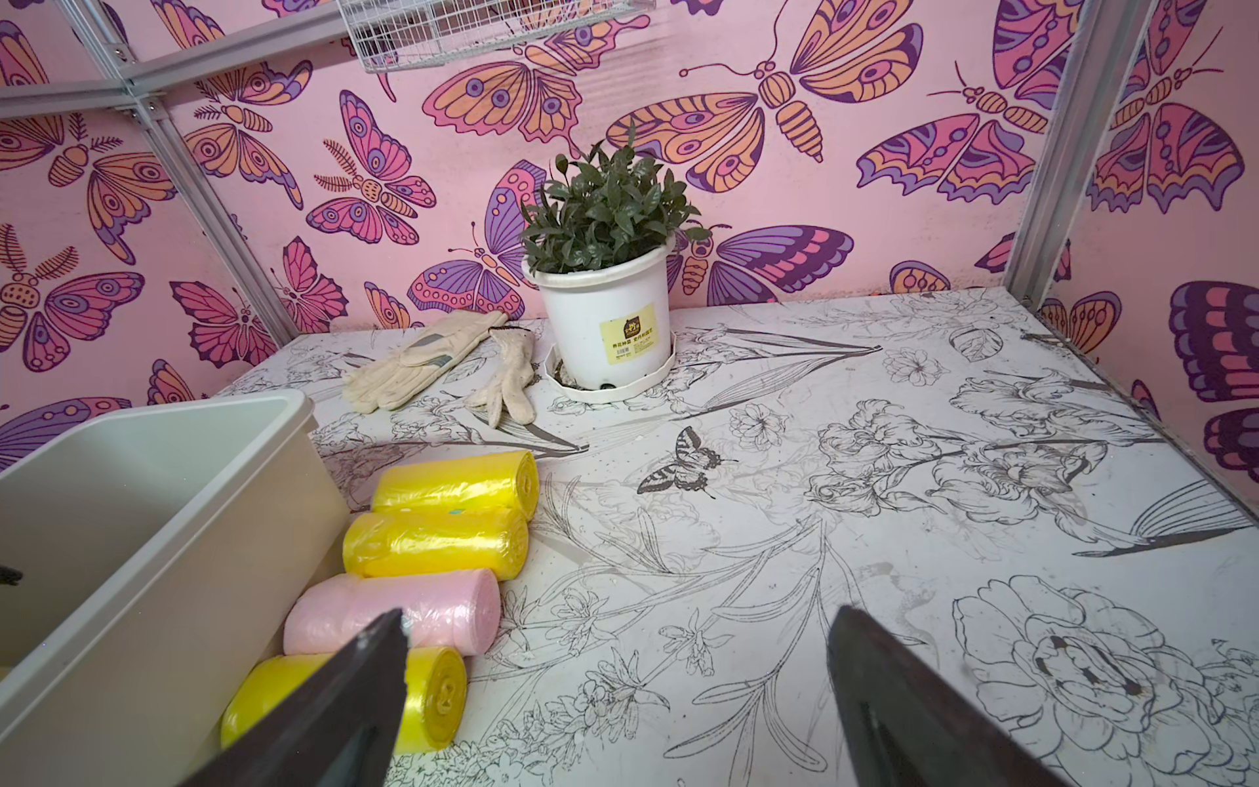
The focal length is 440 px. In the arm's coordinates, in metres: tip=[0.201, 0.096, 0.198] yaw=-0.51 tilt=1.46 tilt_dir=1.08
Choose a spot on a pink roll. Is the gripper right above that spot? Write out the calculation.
Pink roll: pixel (452, 605)
Spot straight below the gripper: below the picture
Offset right in the picture ≈ -0.137 m
Offset up in the picture ≈ 0.114 m
Picture right, in the arm's axes = (cos(yaw), sin(yaw)) = (cos(-0.51), sin(-0.51)) = (0.873, -0.488)
Picture up, in the arm's axes = (-sin(yaw), cos(yaw)) = (0.488, 0.873)
Move = offset right × picture right + offset up × picture up = -0.137 × (0.873, -0.488) + 0.114 × (0.488, 0.873) = (-0.064, 0.166) m
Goal = tip + move = (0.201, 0.096) + (-0.064, 0.166) = (0.137, 0.262) m
Length of the move = √((-0.064)² + 0.166²) = 0.178 m
Lined up (within 0.02 m)? 0.178 ≥ 0.02, so no
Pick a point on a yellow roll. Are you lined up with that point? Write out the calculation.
Yellow roll: pixel (479, 482)
Spot straight below the gripper: below the picture
Offset right in the picture ≈ -0.144 m
Offset up in the picture ≈ 0.210 m
Picture right, in the arm's axes = (cos(yaw), sin(yaw)) = (cos(-0.51), sin(-0.51)) = (0.873, -0.488)
Picture up, in the arm's axes = (-sin(yaw), cos(yaw)) = (0.488, 0.873)
Move = offset right × picture right + offset up × picture up = -0.144 × (0.873, -0.488) + 0.210 × (0.488, 0.873) = (-0.023, 0.254) m
Goal = tip + move = (0.201, 0.096) + (-0.023, 0.254) = (0.178, 0.350) m
Length of the move = √((-0.023)² + 0.254²) = 0.255 m
Lined up (within 0.02 m)? 0.255 ≥ 0.02, so no
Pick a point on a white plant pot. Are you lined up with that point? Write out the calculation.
White plant pot: pixel (605, 307)
Spot straight below the gripper: below the picture
Offset right in the picture ≈ -0.031 m
Offset up in the picture ≈ 0.359 m
Picture right, in the arm's axes = (cos(yaw), sin(yaw)) = (cos(-0.51), sin(-0.51)) = (0.873, -0.488)
Picture up, in the arm's axes = (-sin(yaw), cos(yaw)) = (0.488, 0.873)
Move = offset right × picture right + offset up × picture up = -0.031 × (0.873, -0.488) + 0.359 × (0.488, 0.873) = (0.148, 0.329) m
Goal = tip + move = (0.201, 0.096) + (0.148, 0.329) = (0.349, 0.425) m
Length of the move = √(0.148² + 0.329²) = 0.361 m
Lined up (within 0.02 m)? 0.361 ≥ 0.02, so no
